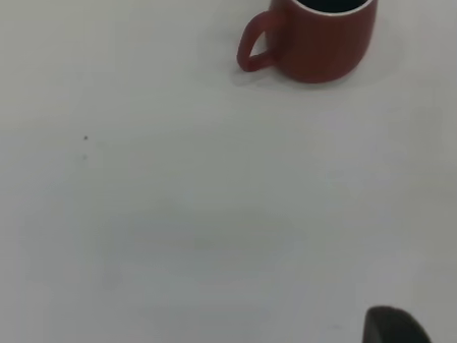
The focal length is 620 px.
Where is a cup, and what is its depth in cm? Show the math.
Location: (327, 34)
Opposite edges: (269, 7), (373, 28)
Span in the image = sqrt((373 - 269)^2 + (28 - 7)^2) = 106 px
Actual span: about 8.9 cm
Distance = focal length * actual span / span in the image = 620 * 8.9 / 106 = 52.1 cm
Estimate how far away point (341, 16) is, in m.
0.489
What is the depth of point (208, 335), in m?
0.472
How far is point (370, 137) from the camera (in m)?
0.548
